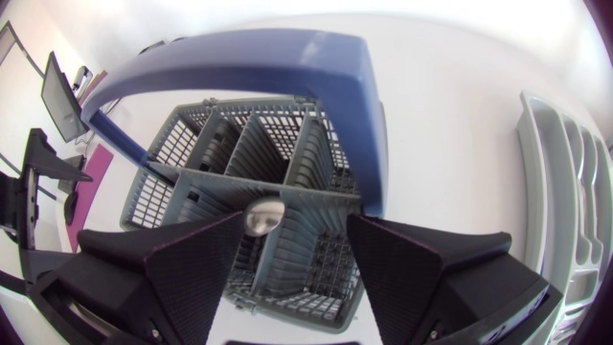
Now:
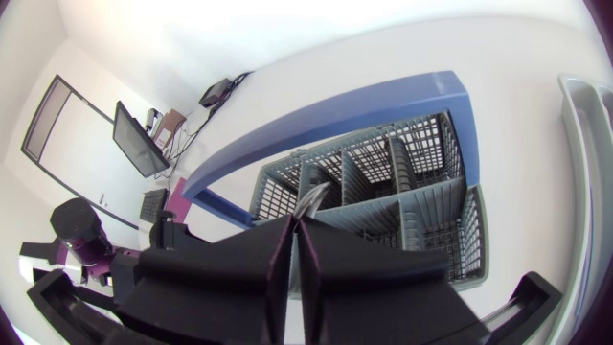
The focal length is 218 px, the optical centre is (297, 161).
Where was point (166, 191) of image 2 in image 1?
[83, 158]
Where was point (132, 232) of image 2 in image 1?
[50, 202]
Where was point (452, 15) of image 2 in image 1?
[414, 17]
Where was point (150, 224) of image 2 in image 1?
[65, 194]
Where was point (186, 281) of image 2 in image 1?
on the gripper
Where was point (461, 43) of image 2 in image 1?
[417, 43]
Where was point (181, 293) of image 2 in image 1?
on the gripper
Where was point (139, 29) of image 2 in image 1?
out of view
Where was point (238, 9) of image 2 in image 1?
out of view
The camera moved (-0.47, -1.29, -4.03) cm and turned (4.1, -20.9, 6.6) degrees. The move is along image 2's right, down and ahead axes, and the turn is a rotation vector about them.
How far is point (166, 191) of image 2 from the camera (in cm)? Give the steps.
Match in image 1: (83, 158)
Lens distortion: too large to triangulate
Estimated depth ≈ 82.7 cm
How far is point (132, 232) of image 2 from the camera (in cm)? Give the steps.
Match in image 1: (50, 202)
Lens distortion: too large to triangulate
Estimated depth ≈ 207.5 cm
